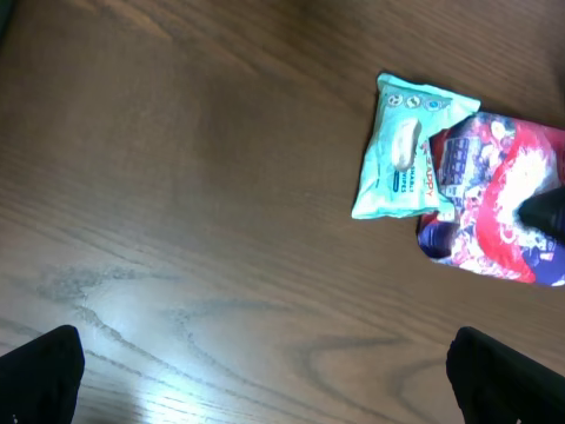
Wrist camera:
1. In the approach direction, what's the distance between the fingertips and the pink-and-purple packet at x=506, y=158? Reply in plain English.
Along the tool axis, the pink-and-purple packet at x=506, y=158 sits beyond the tool tip by 227 millimeters.
2. How much should the claw move across and up or down to aim at the teal packet at x=420, y=110? Reply in plain English.
Relative to where the gripper currently aims, the teal packet at x=420, y=110 lies 137 millimeters to the right and 6 millimeters up.
3. How far should the hand move laterally to line up with the pink-and-purple packet at x=506, y=158? Reply in plain English.
I need to move sideways to line up with the pink-and-purple packet at x=506, y=158, and the move is 197 millimeters to the right.
